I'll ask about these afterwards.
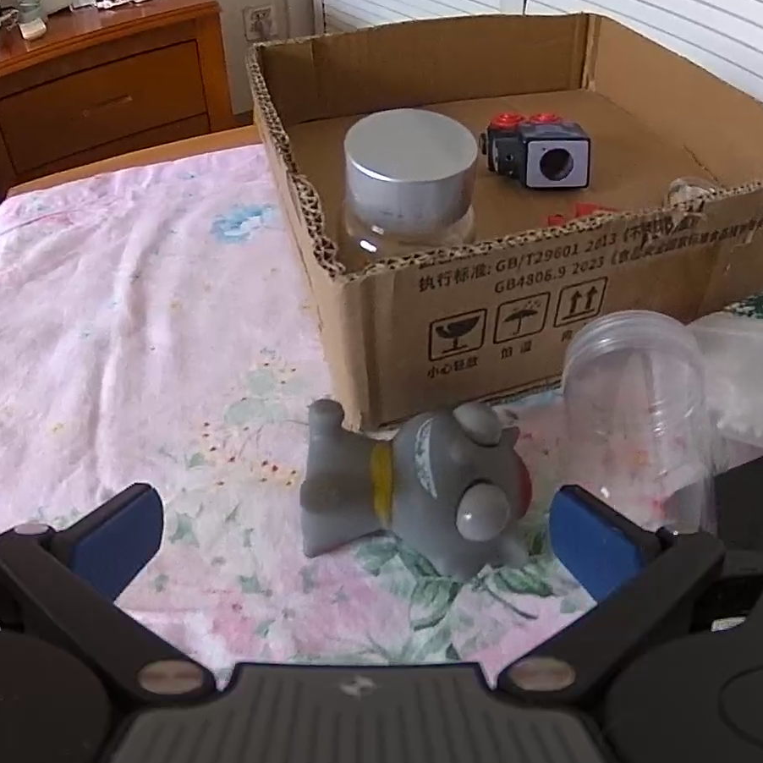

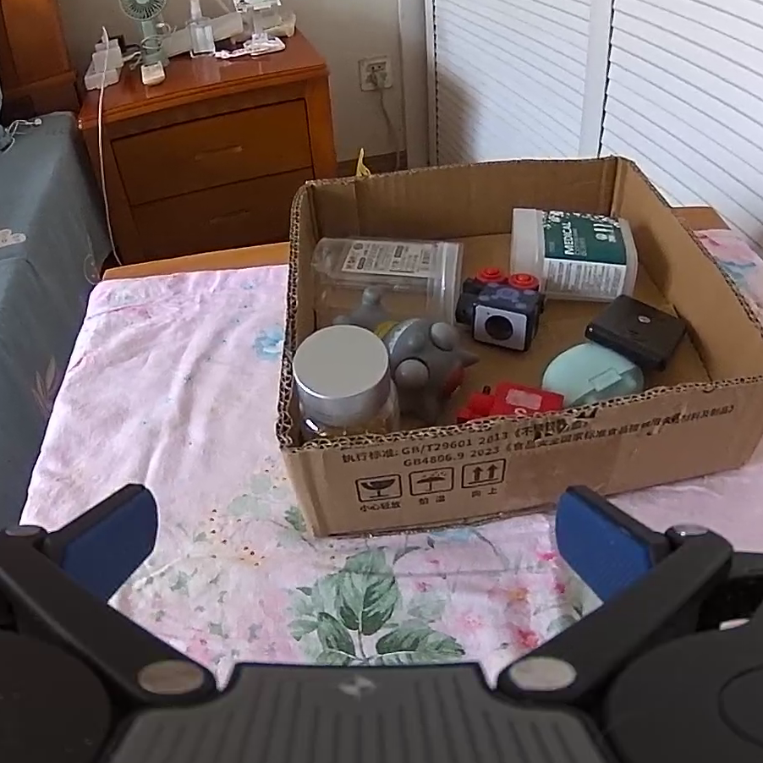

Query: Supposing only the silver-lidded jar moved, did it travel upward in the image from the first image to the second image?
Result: no
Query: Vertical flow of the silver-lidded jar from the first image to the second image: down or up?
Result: down
